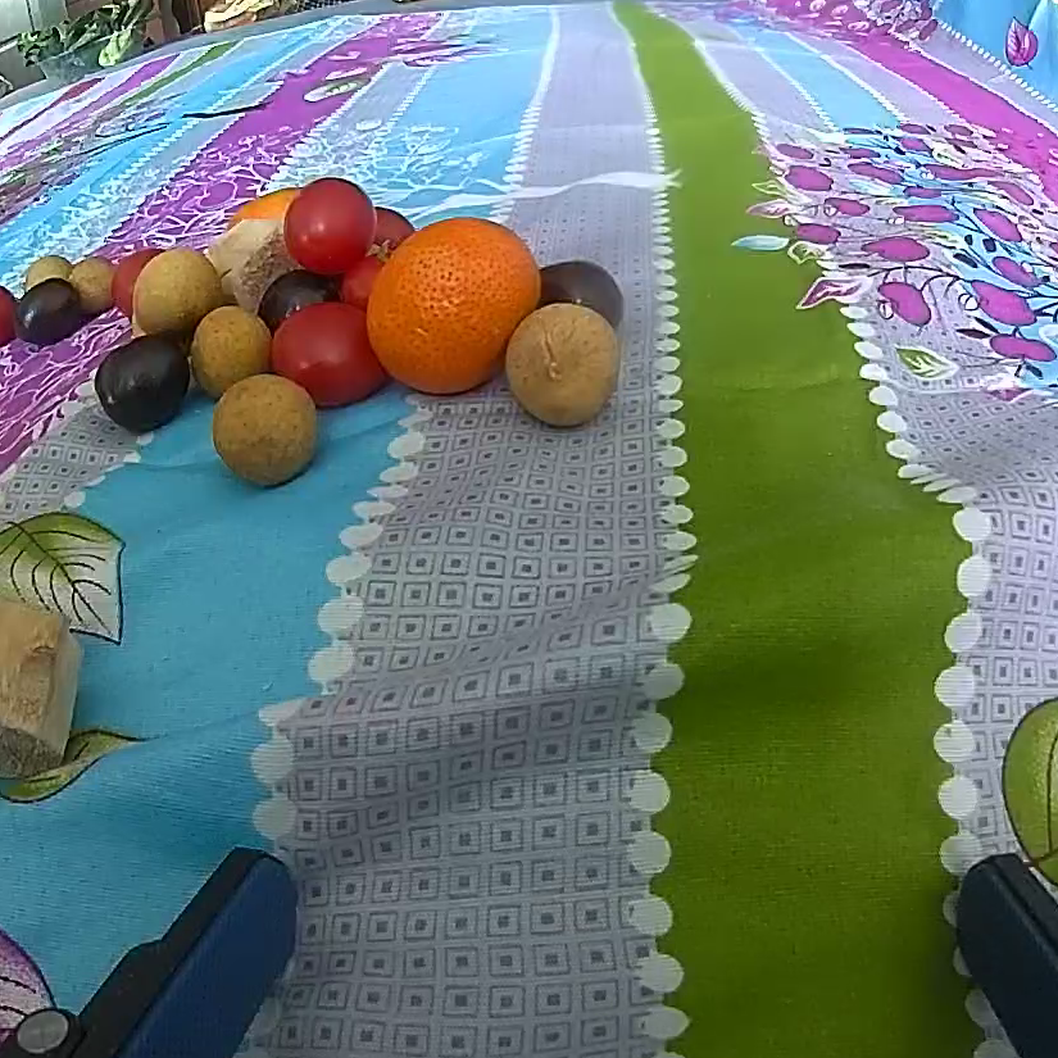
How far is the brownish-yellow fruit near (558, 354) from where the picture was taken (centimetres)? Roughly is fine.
15 centimetres
